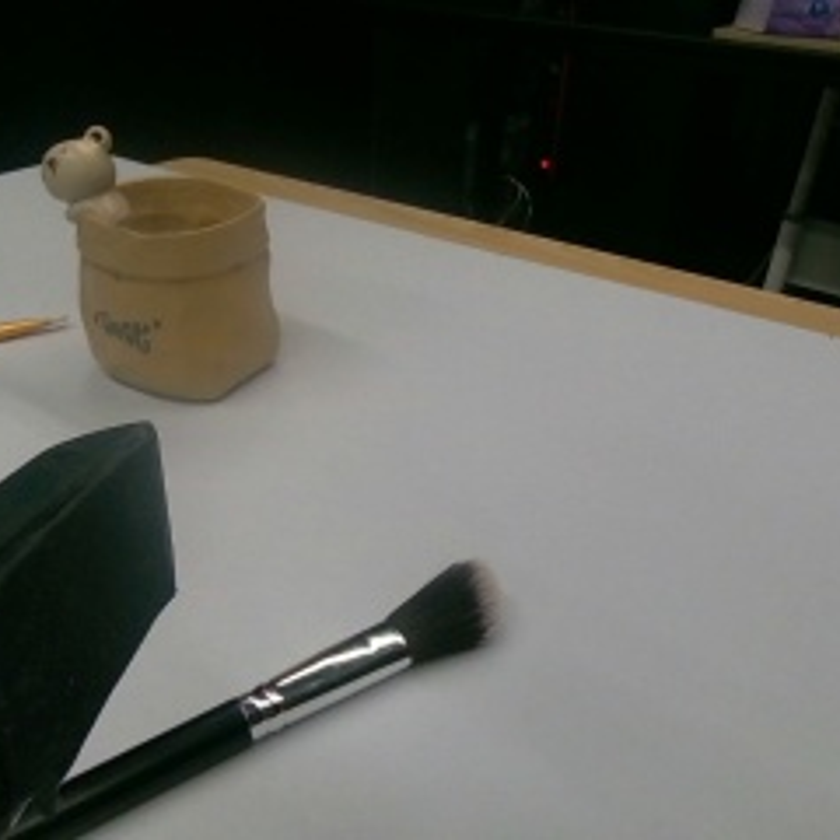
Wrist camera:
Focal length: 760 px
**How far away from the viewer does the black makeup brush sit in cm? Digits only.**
21.3

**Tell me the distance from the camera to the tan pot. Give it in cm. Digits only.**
29.1

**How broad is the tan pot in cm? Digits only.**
7.5

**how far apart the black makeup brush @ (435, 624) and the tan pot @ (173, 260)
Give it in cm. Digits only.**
17.6

